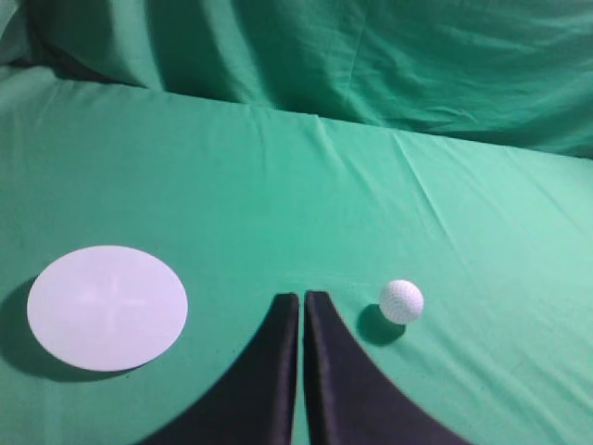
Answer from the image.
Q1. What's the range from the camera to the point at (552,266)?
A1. About 22.1 inches from the camera.

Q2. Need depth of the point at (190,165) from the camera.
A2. About 22.0 inches.

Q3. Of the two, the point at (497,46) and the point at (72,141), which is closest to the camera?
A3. Going with the point at (72,141).

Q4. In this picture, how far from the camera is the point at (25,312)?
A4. I'd estimate 13.9 inches.

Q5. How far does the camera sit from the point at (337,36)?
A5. 27.7 inches.

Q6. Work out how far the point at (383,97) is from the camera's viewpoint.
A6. 30.8 inches, roughly.

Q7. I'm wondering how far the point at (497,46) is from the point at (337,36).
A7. I get 10.2 inches.

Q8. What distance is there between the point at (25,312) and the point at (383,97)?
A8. Estimated: 24.3 inches.

